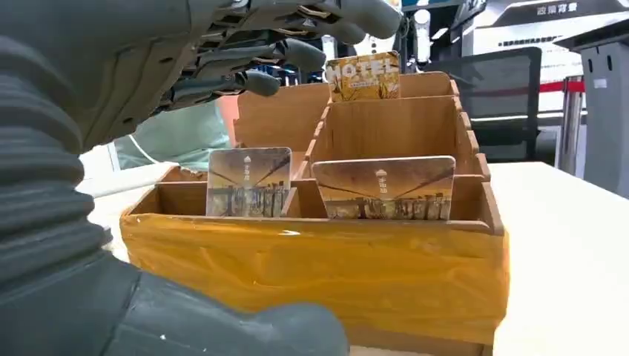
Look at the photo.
- Quick one: depth of the back card near <362, 76>?
- 0.254 m.
- Please identify which of point <345, 263> and point <417, 32> is nearest the camera.
- Point <345, 263>.
- Depth of point <435, 107> from the viewer?
- 0.259 m.
- Give the depth of point <429, 181> relative to the camera.
- 0.130 m.
- Estimate the distance between the camera and point <354, 76>.
- 0.255 m.
- Report the depth value at point <485, 313>.
- 0.147 m.
- I need the actual distance from the back card near <362, 76> to point <485, 313>, not the on-screen one.
- 0.186 m.
- Camera distance of point <460, 201>?
- 0.168 m.
